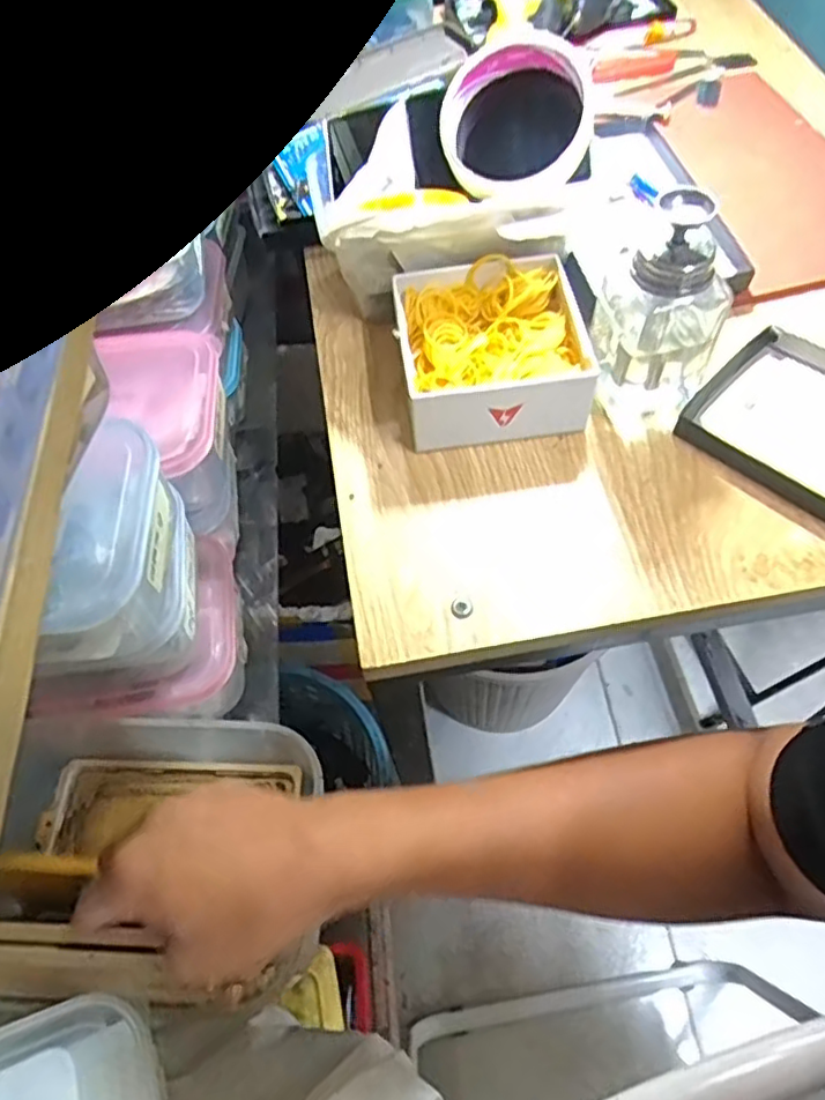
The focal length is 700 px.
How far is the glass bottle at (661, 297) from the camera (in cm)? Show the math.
Endpoints: (708, 193), (611, 423)
Physical size ≈ 13.1 cm
Apparent size = √((708 − 611)² + (423 − 193)²) = 250 px
Depth = focal length × physical size ÷ apparent size = 700 × 13.1 ÷ 250 = 36.7 cm
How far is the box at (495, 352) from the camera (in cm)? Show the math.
Endpoints: (400, 352), (593, 352)
Physical size ≈ 11.4 cm
Apparent size = 593 − 400 = 193 px
Depth = focal length × physical size ÷ apparent size = 700 × 11.4 ÷ 193 = 41.3 cm
